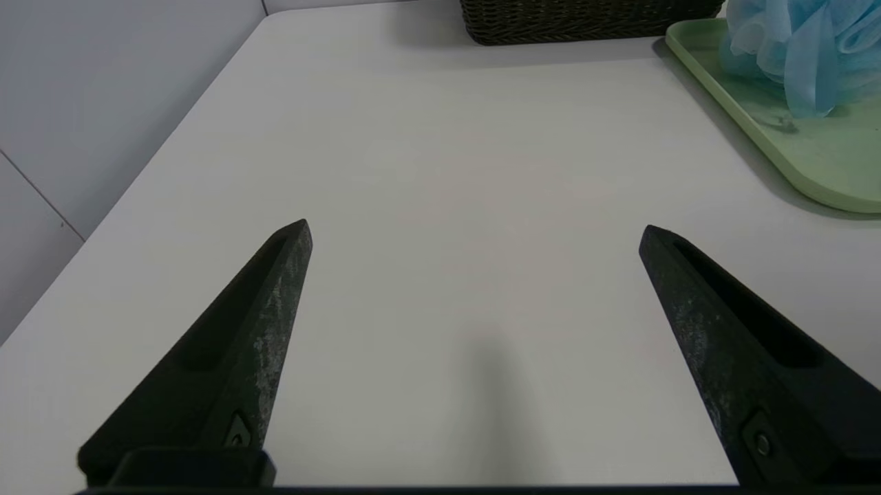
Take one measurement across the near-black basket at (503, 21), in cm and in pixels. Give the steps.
True span ≈ 19.6 cm
Edges: (465, 22), (674, 22)
Apparent span = 674 − 465 = 209 px
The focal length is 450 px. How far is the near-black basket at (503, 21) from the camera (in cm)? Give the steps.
Distance from the camera = focal length × true span ÷ apparent span = 450 × 19.6 ÷ 209 = 42.2 cm
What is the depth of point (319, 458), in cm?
16.9
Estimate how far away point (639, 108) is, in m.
0.33
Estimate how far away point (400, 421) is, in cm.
17.7
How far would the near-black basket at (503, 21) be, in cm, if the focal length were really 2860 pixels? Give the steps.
Distance from the camera = focal length × true span ÷ apparent span = 2860 × 19.6 ÷ 209 = 268.2 cm
